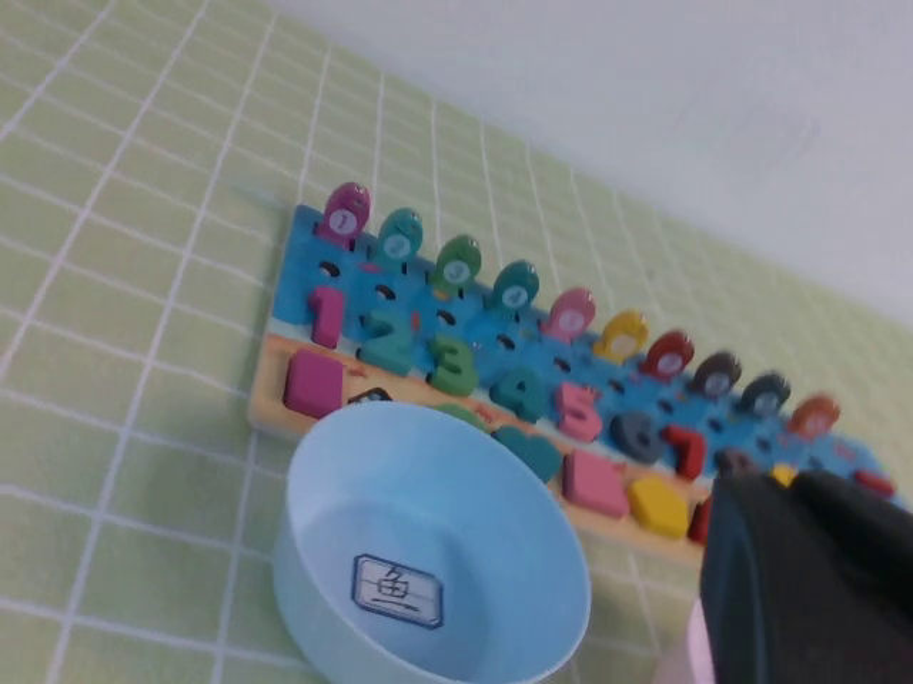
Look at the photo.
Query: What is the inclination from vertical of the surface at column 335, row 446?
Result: around 16°
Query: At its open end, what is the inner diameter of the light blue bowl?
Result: around 11 centimeters
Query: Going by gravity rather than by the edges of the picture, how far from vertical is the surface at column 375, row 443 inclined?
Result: around 14°
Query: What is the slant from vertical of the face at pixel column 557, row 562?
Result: around 22°
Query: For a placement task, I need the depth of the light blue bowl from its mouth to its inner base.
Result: around 4 centimeters
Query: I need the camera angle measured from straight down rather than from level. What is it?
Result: around 57°
